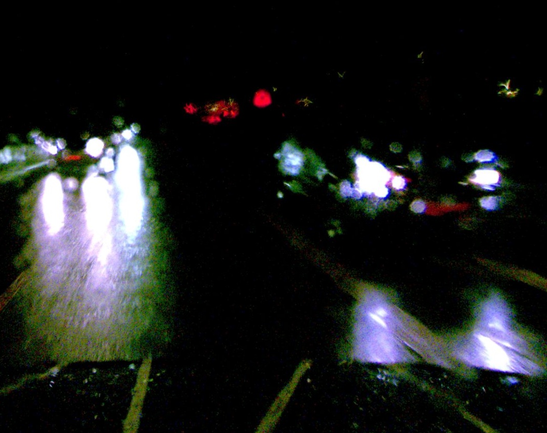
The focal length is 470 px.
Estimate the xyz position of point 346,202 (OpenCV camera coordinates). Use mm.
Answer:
(803, -178, 5825)

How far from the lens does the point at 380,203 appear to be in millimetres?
5755

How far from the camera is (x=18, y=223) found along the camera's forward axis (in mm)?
7462

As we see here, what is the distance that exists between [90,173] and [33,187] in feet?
9.38

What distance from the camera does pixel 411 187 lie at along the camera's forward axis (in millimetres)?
5655

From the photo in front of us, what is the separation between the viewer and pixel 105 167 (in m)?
15.1

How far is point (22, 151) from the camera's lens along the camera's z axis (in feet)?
56.7

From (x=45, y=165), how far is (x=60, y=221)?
1066 cm

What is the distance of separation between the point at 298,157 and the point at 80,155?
9008 millimetres

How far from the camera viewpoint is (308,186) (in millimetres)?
7054

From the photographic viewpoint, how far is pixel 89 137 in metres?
17.1

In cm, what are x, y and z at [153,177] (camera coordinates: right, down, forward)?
(-342, -105, 1348)

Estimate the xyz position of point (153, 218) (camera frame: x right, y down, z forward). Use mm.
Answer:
(-2026, 86, 8086)

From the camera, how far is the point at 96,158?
14.3 metres

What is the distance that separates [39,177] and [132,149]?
12475 mm

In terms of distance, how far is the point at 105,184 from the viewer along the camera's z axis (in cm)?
1200

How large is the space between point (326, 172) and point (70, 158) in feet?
33.5
